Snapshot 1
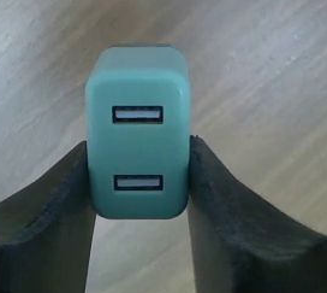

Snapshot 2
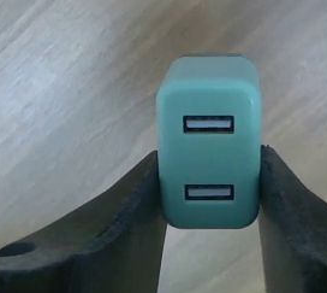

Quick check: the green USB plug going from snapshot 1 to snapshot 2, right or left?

right

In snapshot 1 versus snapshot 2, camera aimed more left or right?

right

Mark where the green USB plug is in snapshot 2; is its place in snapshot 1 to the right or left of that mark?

left

